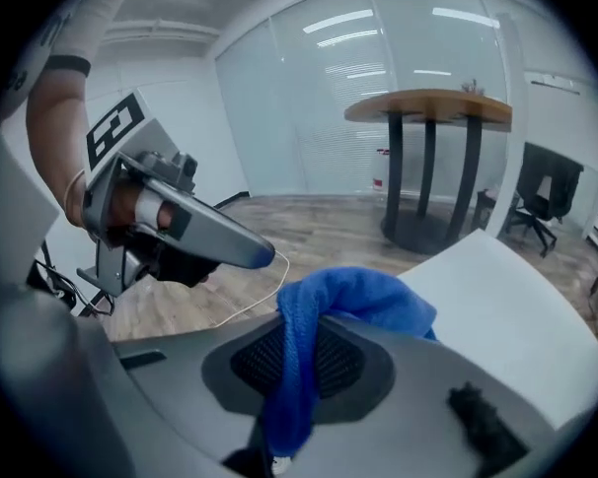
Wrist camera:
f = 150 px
Which object lies further away from the lens, the surface at <196, 253> or the surface at <204, 155>?
The surface at <204, 155>.
I need to know which is nearer the camera, the surface at <397, 239> or the surface at <202, 312>.
The surface at <202, 312>.
Judging from the image, how far is the surface at <204, 133> from the surface at <202, 312>?
Approximately 2.30 m.
Is the surface at <270, 172> nearer the camera than the surface at <269, 125> is? (Y/N)
N.
Estimate the distance that separates the surface at <196, 253> and the surface at <270, 172>.
Approximately 2.20 m.
